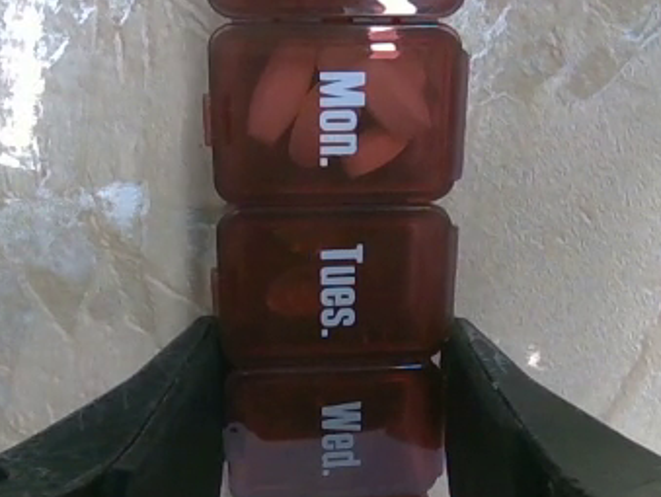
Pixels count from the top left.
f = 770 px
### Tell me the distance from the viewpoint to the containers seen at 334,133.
Somewhere near 11.8 cm.

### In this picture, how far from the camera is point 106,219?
14.3 cm from the camera.

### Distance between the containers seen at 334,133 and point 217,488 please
I get 6.1 cm.

